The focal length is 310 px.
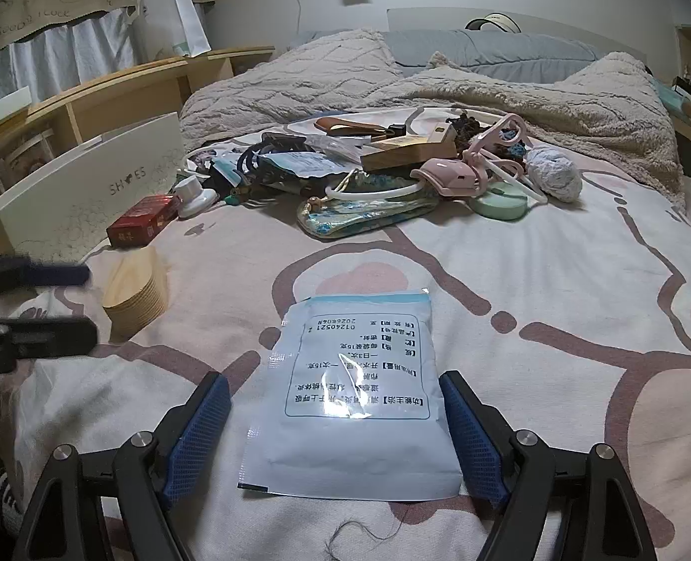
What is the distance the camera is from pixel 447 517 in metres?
0.066

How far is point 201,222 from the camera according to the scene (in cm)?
27.8

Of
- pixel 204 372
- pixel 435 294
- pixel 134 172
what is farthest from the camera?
pixel 134 172

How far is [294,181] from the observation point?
0.928ft

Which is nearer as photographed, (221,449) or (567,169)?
(221,449)

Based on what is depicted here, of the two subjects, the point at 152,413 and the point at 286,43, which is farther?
the point at 286,43

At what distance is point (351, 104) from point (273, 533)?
29.57 inches

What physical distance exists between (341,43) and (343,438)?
975 mm

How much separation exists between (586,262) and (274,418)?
0.625ft

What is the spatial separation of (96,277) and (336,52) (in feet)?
2.746

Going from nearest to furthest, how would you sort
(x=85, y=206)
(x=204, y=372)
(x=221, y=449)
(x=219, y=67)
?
1. (x=221, y=449)
2. (x=204, y=372)
3. (x=85, y=206)
4. (x=219, y=67)

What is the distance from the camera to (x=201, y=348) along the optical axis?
13.2 centimetres

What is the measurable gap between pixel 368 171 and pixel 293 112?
0.533 metres

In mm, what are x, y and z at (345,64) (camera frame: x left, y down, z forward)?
(-5, -596, 698)

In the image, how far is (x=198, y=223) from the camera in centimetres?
27.9

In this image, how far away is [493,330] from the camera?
0.121 metres

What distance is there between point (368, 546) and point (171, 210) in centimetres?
35.6

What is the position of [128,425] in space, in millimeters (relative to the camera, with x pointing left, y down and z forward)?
(90, 59, 95)

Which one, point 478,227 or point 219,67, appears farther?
point 219,67

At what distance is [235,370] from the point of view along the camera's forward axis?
12.2 cm

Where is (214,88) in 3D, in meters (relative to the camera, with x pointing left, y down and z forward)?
(0.357, -0.545, 0.684)

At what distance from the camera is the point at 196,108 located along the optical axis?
61.8 cm

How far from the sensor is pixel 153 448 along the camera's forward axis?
61 millimetres
